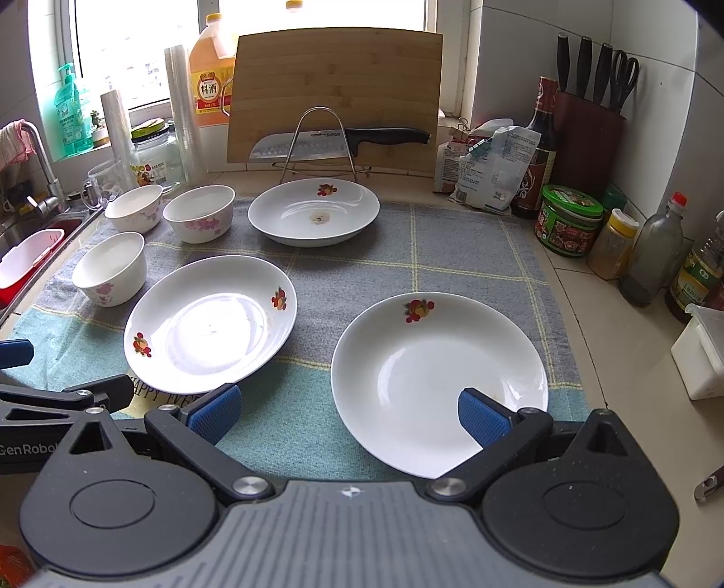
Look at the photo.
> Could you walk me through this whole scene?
A kitchen counter by a window is covered with a grey and teal checked cloth holding white plates and small bowls with flower decorations. Behind them are a wooden cutting board, a large knife and a jug of amber liquid, with a sink at the left and a knife block, bottles and jars at the right. Black gripper parts with blue pads reach in from the bottom of the view.
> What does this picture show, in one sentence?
It shows a robot gripper's view of a kitchen counter where white floral plates and bowls sit on a checked cloth, surrounded by bottles, jars and knives.
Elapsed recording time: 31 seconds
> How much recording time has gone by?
31 seconds
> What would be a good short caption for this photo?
Gripper over plates and bowls on a kitchen counter
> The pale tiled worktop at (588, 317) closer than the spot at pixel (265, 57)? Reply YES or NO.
YES
